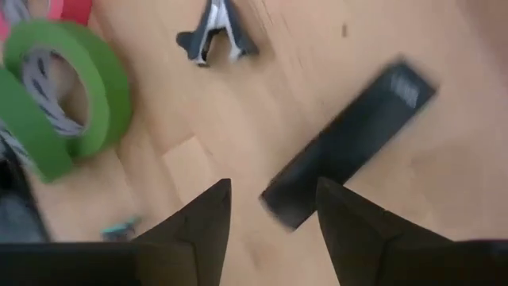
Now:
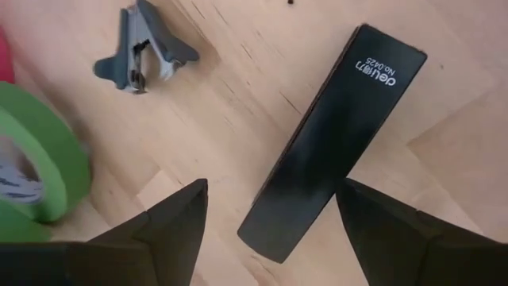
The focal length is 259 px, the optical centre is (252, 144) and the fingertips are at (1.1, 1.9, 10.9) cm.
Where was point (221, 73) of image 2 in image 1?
[272, 69]
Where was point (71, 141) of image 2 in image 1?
[125, 92]
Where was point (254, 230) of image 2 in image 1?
[272, 201]
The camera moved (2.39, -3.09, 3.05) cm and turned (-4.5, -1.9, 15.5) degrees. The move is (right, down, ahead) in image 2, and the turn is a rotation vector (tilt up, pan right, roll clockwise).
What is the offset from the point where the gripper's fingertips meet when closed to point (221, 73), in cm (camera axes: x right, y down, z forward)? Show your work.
Same point in image 1: (272, 69)
Lens distortion: small
With the camera's turn undone = (272, 69) rotated by (4.5, 1.9, -15.5) degrees = (257, 43)
Disparity in x = 257 - 221 = 36 px
Pixels from centre = 257 - 252 = 5 px
Depth = (focal length × move right - pixels from centre × move ahead) / disparity = (259 × 2.39 - 5 × 3.05) / 36 = (619.01 - 15.25) / 36 = 603.76 / 36 = 16.8 cm
Right of the camera = (x - centre x) × depth / focal length = (221 - 252) × 16.8 / 259 = -2.0 cm
Down from the camera = (y - centre y) × depth / focal length = (73 - 144) × 16.8 / 259 = -4.6 cm
Offset = (right, down, depth) - fingertips = (-2.0, -4.6, 16.8) - (1.1, 1.9, 10.9) = (-3.1, -6.5, 5.9) cm
Between the fingers? no
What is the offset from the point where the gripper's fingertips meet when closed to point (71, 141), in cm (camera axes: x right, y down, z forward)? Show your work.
Same point in image 1: (125, 92)
Lens distortion: small
With the camera's turn undone = (125, 92) rotated by (4.5, 1.9, -15.5) degrees = (122, 107)
Disparity in x = 122 - 71 = 51 px
Pixels from centre = 122 - 252 = -130 px
Depth = (focal length × move right - pixels from centre × move ahead) / disparity = (259 × 2.39 - (-130) × 3.05) / 51 = (619.01 - (-396.5)) / 51 = 1015.51 / 51 = 19.9 cm
Right of the camera ≈ -14.1 cm
Down from the camera ≈ -0.2 cm
Offset = (right, down, depth) - fingertips = (-14.1, -0.2, 19.9) - (1.1, 1.9, 10.9) = (-15.2, -2.1, 9.0) cm
Between the fingers? no
